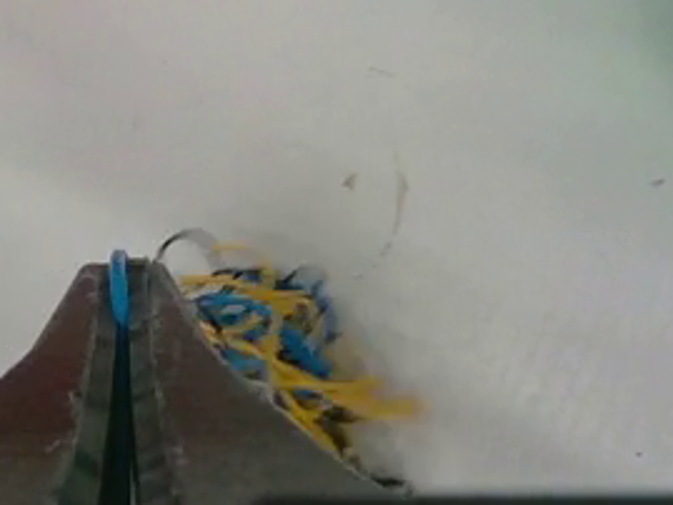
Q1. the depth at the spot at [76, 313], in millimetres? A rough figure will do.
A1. around 118 mm

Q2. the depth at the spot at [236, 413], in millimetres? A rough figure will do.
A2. around 93 mm

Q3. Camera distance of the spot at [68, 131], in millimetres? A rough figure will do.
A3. around 368 mm

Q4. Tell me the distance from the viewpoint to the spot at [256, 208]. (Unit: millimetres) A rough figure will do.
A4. around 345 mm

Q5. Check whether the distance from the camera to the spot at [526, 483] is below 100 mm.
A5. no

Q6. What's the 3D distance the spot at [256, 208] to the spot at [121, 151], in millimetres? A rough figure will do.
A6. around 54 mm

